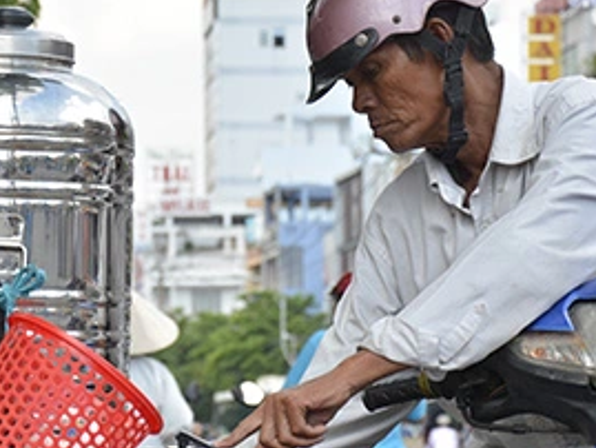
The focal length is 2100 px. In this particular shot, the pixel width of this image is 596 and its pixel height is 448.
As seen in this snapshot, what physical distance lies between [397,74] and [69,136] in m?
0.80

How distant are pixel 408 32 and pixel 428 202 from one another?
0.36 meters

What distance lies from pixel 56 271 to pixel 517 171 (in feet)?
2.89

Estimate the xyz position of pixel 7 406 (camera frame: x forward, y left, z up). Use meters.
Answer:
(2.99, 0.42, -0.26)

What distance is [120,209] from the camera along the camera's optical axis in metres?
3.91

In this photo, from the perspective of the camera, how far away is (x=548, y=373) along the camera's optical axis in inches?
106

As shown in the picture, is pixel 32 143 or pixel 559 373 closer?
pixel 559 373

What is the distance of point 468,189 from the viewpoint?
345cm

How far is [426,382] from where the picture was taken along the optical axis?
2.92m

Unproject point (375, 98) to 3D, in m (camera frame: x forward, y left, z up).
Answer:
(3.26, -0.12, 0.19)

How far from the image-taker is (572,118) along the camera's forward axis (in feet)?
10.3

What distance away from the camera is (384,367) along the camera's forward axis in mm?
2986

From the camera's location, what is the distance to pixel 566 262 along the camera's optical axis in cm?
292

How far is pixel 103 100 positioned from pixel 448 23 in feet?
2.83

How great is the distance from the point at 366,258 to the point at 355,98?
0.33m

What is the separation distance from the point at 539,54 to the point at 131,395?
7091 cm

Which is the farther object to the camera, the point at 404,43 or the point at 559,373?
the point at 404,43

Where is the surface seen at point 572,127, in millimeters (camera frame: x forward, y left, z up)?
(3126, -407, 143)

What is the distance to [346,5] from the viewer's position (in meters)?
3.21

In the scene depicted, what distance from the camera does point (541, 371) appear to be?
107 inches

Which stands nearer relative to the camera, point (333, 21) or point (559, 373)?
point (559, 373)
